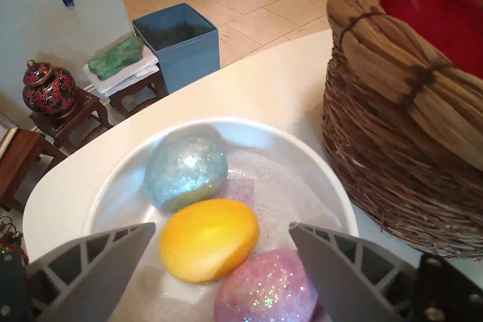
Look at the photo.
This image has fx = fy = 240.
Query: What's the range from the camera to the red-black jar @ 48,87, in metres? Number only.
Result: 0.806
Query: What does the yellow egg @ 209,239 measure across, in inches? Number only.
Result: 1.4
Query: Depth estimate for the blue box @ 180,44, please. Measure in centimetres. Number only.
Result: 103.9
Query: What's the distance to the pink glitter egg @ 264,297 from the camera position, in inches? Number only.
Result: 3.7
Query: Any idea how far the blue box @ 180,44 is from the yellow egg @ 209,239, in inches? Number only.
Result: 43.4
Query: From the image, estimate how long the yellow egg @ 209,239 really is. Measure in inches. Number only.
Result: 2.0
